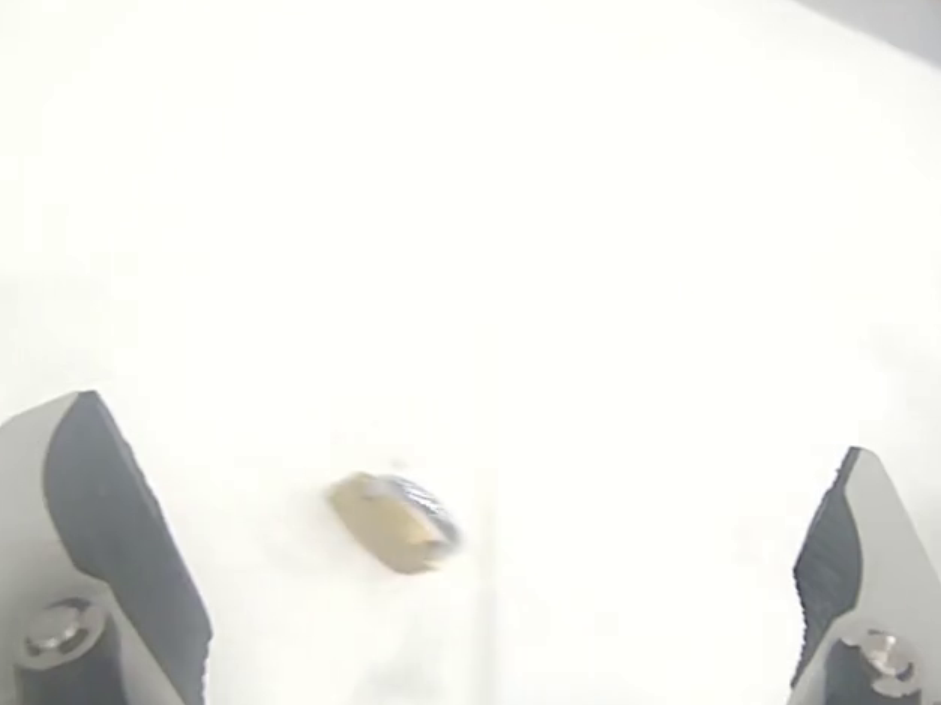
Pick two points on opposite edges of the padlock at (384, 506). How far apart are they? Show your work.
Real span ~ 4.5 cm
Endpoints: (355, 473), (439, 567)
Span in pixels = sqrt((439 - 355)**2 + (567 - 473)**2) = 126 px
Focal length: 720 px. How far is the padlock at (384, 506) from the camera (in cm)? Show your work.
Depth = focal length * real span / span in pixels = 720 * 4.5 / 126 = 25.7 cm
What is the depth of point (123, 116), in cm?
26.5
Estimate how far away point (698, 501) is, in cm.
35.8
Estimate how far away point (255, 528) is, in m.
0.253
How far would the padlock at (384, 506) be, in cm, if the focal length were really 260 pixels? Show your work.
Depth = focal length * real span / span in pixels = 260 * 4.5 / 126 = 9.3 cm
